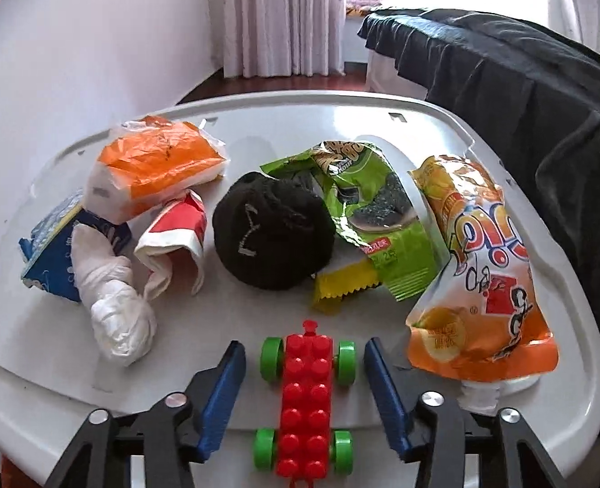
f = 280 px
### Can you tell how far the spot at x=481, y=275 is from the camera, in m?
It's roughly 0.098 m from the lens.

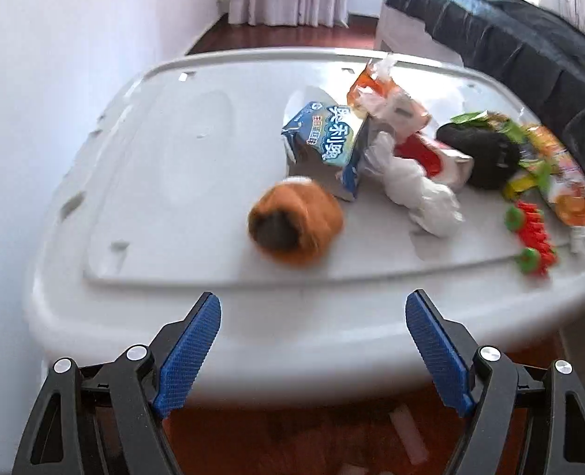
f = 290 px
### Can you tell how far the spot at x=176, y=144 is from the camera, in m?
It's roughly 0.254 m from the lens.

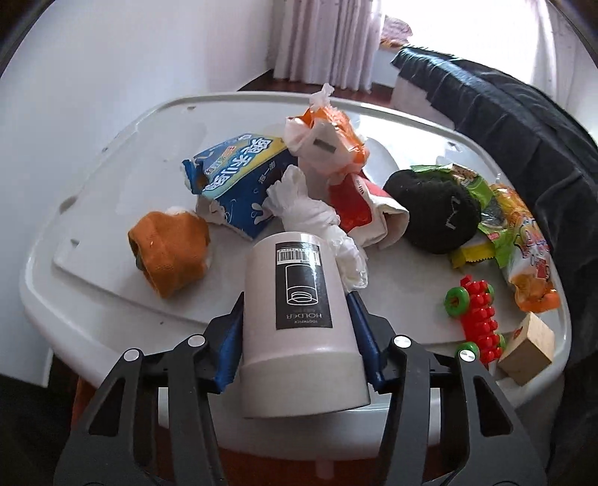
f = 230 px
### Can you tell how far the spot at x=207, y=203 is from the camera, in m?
It's roughly 0.128 m from the lens.

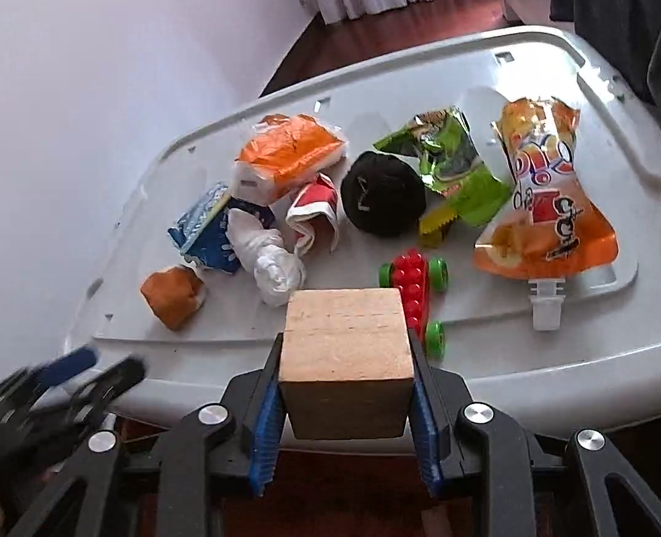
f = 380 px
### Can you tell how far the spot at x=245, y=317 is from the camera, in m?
It's roughly 0.281 m from the lens.

